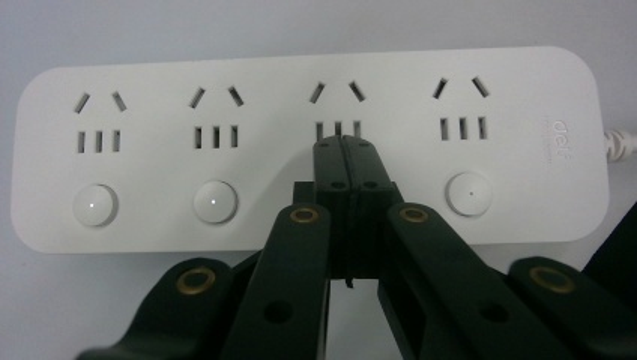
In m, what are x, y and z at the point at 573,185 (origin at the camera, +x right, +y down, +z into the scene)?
(0.084, 0.002, 0.107)

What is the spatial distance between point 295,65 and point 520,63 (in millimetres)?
78

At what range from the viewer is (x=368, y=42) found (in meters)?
0.146

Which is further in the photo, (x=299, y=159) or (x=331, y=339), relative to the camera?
(x=331, y=339)

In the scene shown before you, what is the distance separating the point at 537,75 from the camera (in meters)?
0.111

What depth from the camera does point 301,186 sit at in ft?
0.315

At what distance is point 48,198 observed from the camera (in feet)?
0.372

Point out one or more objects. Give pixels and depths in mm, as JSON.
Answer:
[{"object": "strip", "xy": [528, 98], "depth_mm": 111}]

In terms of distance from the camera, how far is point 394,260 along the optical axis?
6.8 cm

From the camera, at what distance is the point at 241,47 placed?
0.488 feet

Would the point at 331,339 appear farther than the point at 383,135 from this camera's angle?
Yes

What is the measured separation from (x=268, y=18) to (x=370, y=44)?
0.159 feet

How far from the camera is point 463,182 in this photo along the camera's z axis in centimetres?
10.8

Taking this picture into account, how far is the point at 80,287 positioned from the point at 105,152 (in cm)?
6.8

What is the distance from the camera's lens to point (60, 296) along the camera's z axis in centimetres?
14.0

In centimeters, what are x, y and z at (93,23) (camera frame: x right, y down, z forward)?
(-10.6, -7.4, 15.3)

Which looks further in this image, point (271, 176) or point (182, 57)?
point (182, 57)

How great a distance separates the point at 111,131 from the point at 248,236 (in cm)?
6.2
